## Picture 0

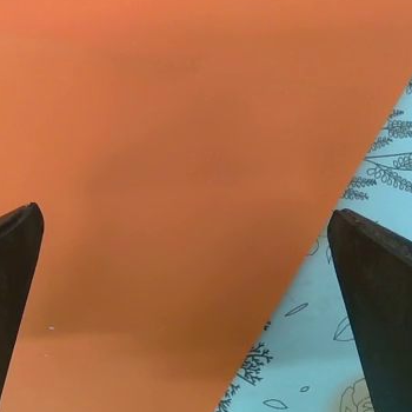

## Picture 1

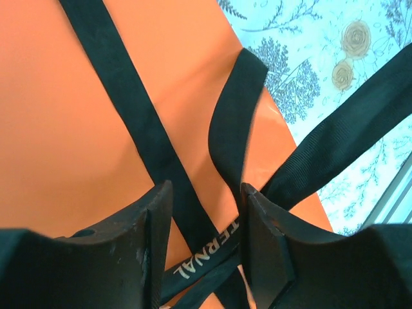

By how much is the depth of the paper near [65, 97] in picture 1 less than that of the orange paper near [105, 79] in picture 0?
31 mm
